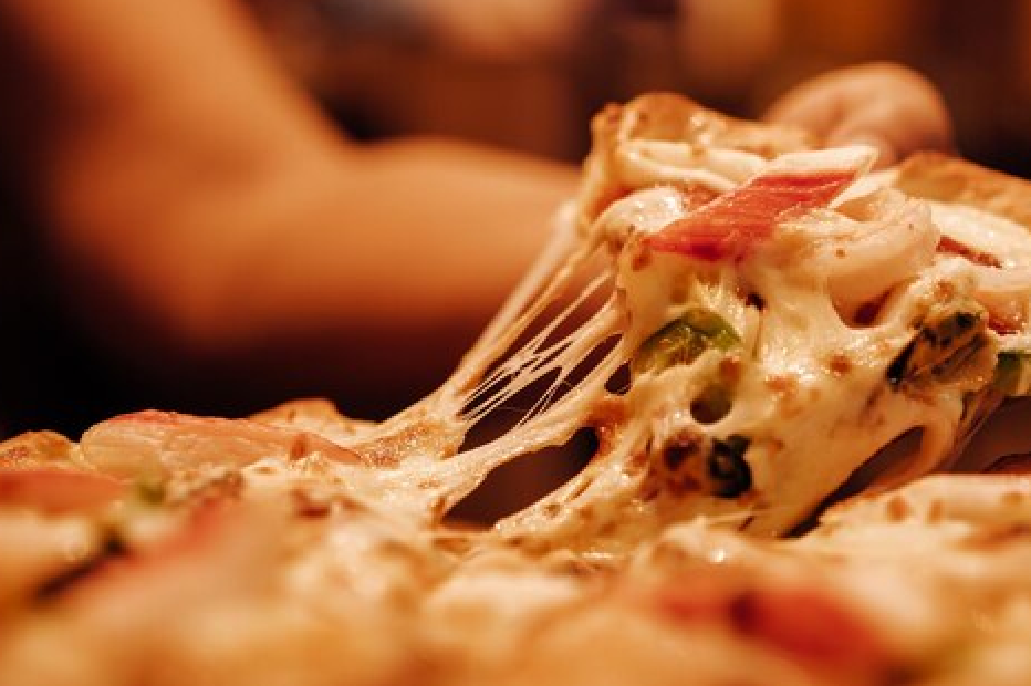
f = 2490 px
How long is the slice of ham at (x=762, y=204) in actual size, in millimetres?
About 48 millimetres.
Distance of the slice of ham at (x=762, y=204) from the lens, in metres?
About 0.494 metres.
